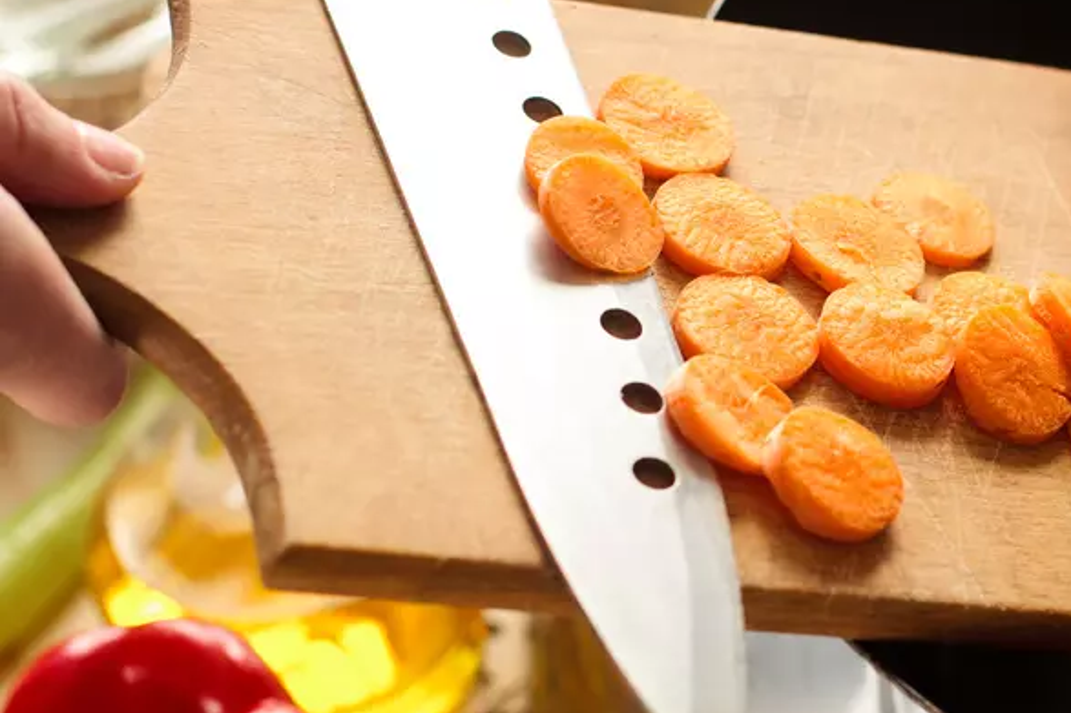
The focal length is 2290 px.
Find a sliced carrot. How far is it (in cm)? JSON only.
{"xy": [747, 325], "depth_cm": 44.2}
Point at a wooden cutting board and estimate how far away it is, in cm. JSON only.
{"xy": [420, 447], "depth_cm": 40.8}
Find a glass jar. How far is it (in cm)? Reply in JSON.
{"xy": [292, 631], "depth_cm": 57.9}
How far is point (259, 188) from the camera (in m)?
0.43
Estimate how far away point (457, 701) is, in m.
0.59
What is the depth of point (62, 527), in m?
0.59
